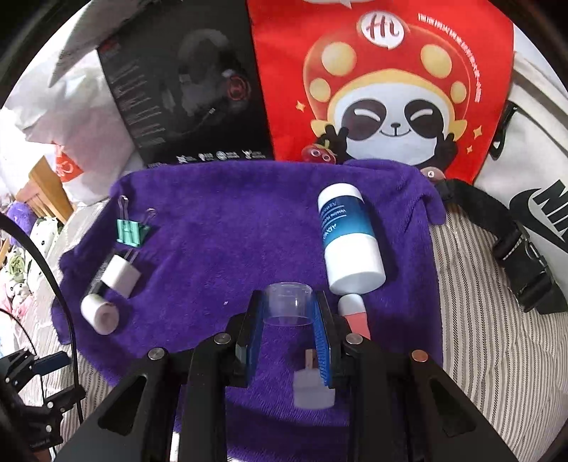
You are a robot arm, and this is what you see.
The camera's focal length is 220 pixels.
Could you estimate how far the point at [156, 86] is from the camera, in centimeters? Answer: Close to 16.4 centimeters.
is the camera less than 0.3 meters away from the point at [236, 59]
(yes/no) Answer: Yes
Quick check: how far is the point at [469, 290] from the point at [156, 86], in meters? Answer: My estimate is 0.369 meters.
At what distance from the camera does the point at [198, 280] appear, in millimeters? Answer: That's 161 millimeters.
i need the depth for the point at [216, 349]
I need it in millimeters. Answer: Somewhere near 71 millimeters.
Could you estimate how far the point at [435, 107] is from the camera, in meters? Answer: It's 0.126 meters away.
